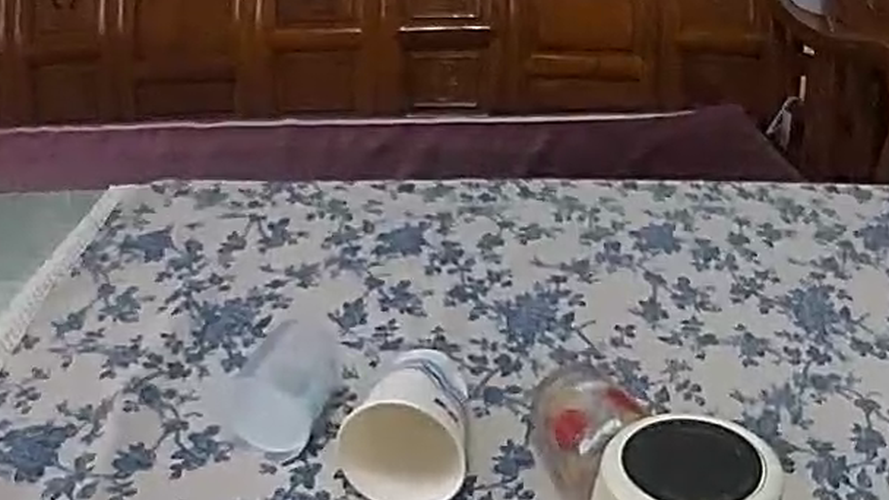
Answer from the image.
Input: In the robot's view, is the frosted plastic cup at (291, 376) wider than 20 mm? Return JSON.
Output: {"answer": true}
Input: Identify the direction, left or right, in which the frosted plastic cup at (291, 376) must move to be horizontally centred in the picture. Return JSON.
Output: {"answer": "right"}
